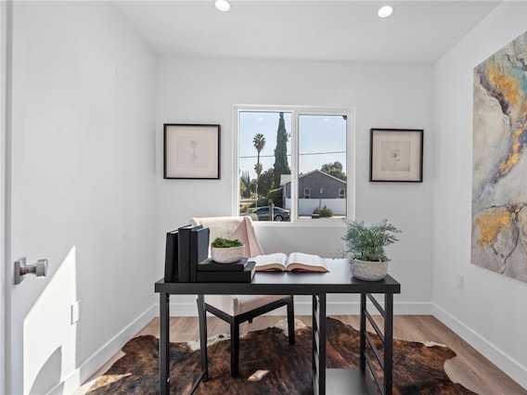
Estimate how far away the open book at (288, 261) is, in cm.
162.5
